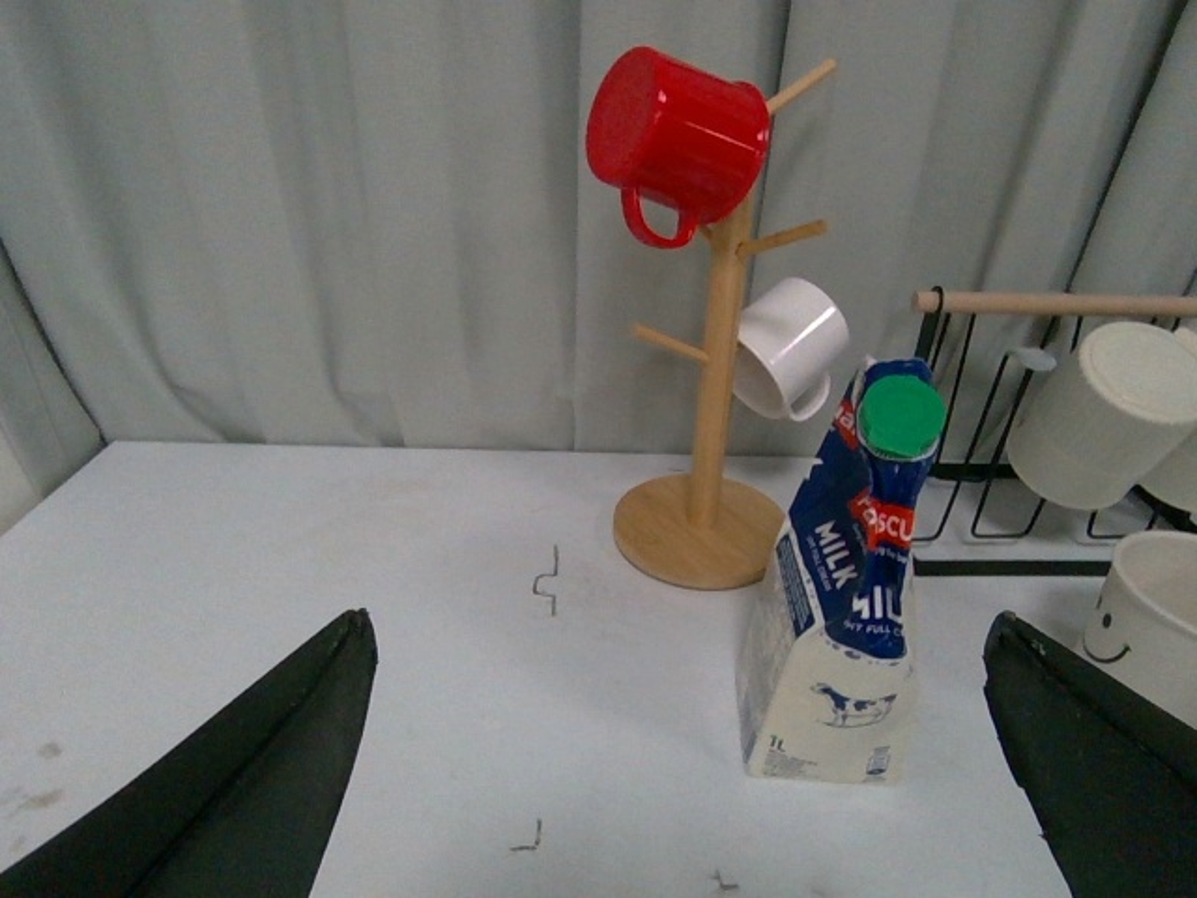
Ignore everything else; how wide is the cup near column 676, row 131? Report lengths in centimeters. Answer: 9.0 centimeters
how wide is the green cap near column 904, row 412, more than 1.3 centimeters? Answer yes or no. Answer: Yes
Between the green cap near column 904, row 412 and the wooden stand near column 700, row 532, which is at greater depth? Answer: The wooden stand
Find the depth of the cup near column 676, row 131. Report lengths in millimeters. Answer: 349 millimeters
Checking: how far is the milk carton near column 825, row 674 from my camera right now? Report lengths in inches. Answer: 12.3 inches
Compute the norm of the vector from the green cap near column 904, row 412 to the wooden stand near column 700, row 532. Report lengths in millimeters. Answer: 260 millimeters
